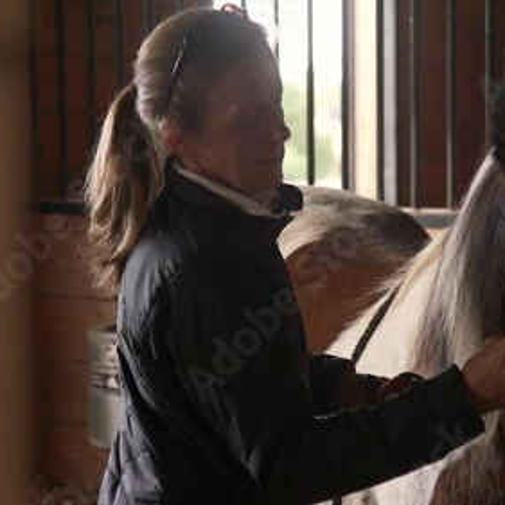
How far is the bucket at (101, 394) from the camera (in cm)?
527.9
